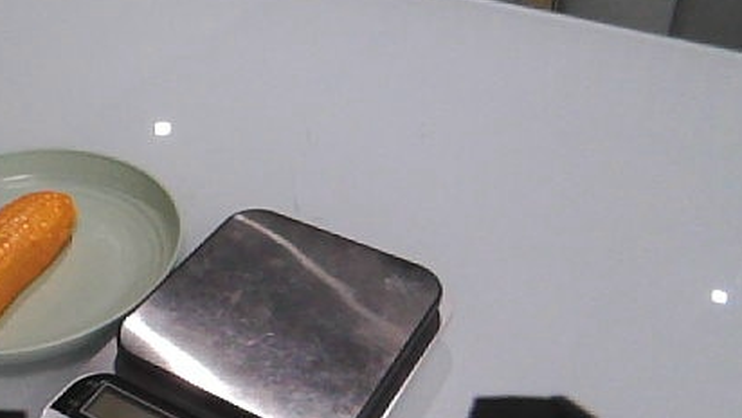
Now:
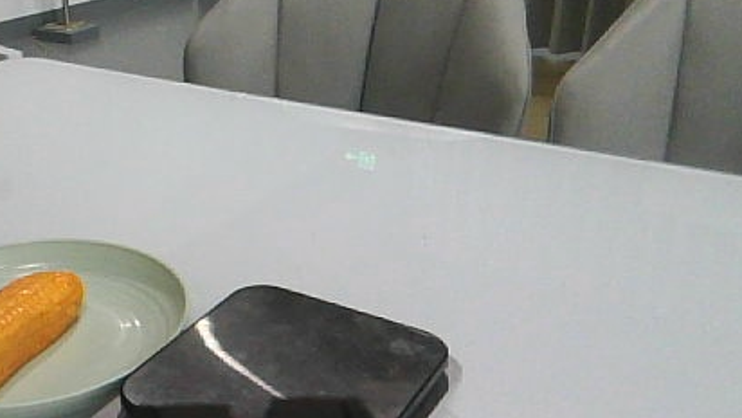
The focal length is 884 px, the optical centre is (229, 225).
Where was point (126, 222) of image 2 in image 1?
[115, 115]
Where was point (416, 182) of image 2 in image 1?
[415, 64]
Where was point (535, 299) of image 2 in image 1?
[531, 209]
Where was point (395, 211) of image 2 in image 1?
[392, 101]
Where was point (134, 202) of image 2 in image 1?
[122, 90]
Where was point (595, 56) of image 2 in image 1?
out of view
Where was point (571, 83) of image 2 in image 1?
out of view
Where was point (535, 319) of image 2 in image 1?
[530, 233]
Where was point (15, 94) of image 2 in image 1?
out of view
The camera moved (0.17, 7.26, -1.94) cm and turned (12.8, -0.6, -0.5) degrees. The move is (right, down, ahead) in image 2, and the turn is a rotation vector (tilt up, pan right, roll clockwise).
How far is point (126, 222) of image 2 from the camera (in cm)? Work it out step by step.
Match in image 1: (115, 115)
Lens distortion: small
With the camera's turn undone = (115, 115) rotated by (-12.8, 0.6, 0.5) degrees = (125, 312)
Disparity in y = 312 − 222 = 90 px
Pixels from centre = 312 − 225 = 87 px
Depth = (focal length × move down − pixels from centre × move ahead) / disparity = (884 × 7.26 − 87 × (-1.94)) / 90 = (6417.84 − (-168.78)) / 90 = 6586.62 / 90 = 73.2 cm
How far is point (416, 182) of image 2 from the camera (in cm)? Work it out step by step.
Match in image 1: (415, 64)
Lens distortion: small
With the camera's turn undone = (415, 64) rotated by (-12.8, 0.6, 0.5) degrees = (422, 265)
Disparity in y = 265 − 182 = 83 px
Pixels from centre = 265 − 225 = 40 px
Depth = (focal length × move down − pixels from centre × move ahead) / disparity = (884 × 7.26 − 40 × (-1.94)) / 83 = (6417.84 − (-77.6)) / 83 = 6495.44 / 83 = 78.3 cm
